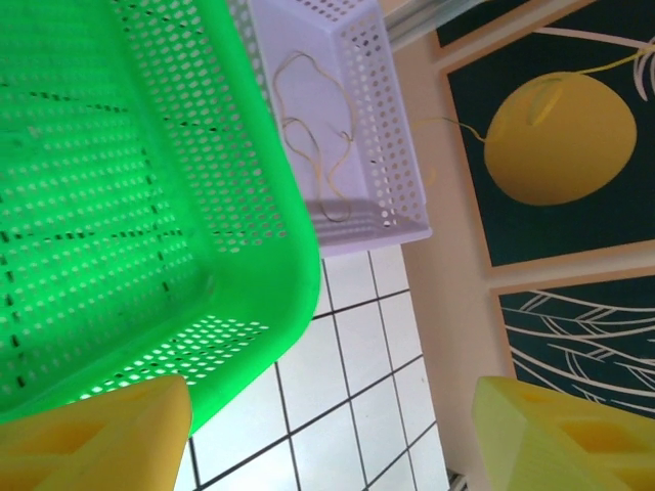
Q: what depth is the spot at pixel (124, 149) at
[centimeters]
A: 31 cm
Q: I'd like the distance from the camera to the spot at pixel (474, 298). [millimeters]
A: 620 mm
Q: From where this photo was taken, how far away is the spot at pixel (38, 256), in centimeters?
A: 25 cm
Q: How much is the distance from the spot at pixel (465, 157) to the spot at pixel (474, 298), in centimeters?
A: 22 cm
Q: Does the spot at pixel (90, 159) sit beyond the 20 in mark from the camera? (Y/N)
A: N
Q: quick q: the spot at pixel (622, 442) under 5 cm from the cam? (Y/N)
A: N
